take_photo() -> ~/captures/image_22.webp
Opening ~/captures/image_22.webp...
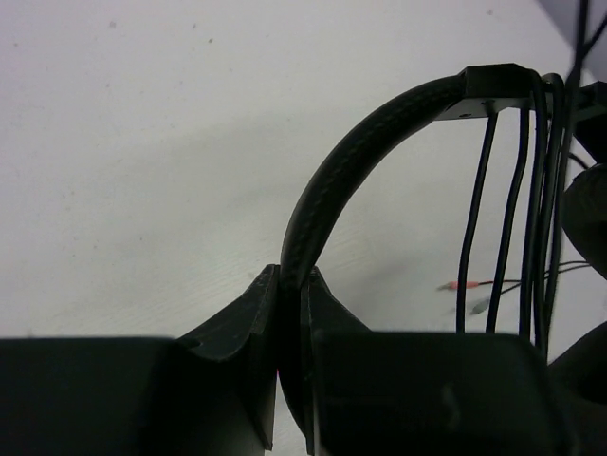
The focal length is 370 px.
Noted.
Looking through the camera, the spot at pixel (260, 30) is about 457 mm away.
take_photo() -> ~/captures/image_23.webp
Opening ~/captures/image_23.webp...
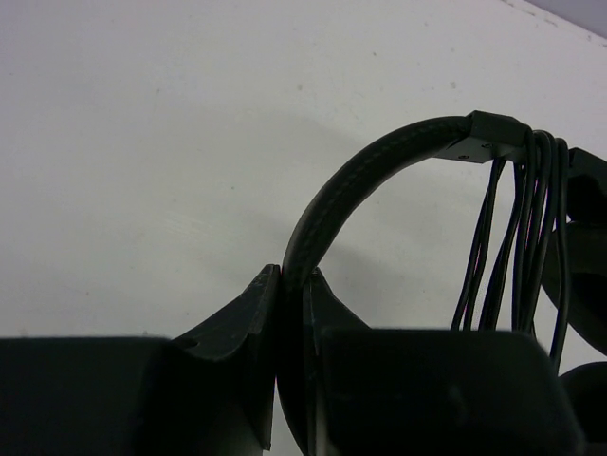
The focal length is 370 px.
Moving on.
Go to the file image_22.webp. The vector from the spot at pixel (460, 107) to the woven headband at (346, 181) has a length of 51 mm.
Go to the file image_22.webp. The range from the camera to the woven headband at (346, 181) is 116 mm.
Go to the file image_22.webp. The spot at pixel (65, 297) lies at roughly 318 mm from the camera.
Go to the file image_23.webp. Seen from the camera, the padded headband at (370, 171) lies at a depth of 128 mm.
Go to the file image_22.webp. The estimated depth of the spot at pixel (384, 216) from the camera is 409 mm.
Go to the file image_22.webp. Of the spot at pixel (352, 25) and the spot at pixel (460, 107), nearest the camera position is the spot at pixel (460, 107).
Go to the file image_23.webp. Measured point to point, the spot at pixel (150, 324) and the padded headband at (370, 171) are 277 mm apart.
